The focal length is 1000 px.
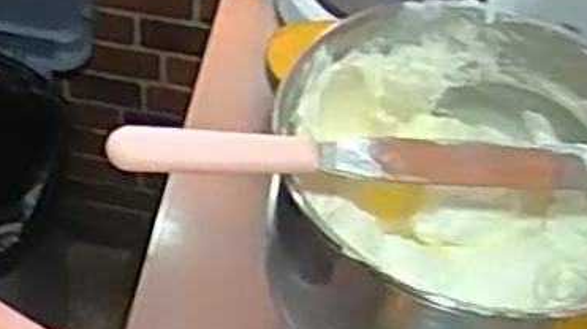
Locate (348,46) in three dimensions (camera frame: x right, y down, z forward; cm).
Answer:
(3.4, -7.3, 63.0)

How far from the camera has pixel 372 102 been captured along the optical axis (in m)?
0.655

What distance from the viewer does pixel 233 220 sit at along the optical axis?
1.476 m

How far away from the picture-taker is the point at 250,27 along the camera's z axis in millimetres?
1190

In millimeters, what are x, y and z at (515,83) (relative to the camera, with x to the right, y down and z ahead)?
(143, -53, 671)

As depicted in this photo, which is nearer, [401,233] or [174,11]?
[401,233]

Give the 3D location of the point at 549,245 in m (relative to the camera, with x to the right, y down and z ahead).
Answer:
(0.159, 0.051, 0.641)

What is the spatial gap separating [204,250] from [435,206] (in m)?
0.916

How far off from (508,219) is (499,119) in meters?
0.087

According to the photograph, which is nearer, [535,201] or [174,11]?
[535,201]

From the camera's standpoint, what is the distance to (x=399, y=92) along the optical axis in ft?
2.121

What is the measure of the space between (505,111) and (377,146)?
18.3 centimetres

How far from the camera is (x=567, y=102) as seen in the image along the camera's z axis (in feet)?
2.152

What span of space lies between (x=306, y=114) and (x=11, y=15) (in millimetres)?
736

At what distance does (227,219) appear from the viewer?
147.8cm

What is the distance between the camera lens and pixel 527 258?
2.102 feet

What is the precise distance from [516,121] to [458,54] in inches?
2.53

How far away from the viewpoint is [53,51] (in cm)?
129.0

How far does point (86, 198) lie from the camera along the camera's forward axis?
1.506 meters

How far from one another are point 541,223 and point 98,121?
2.808 feet
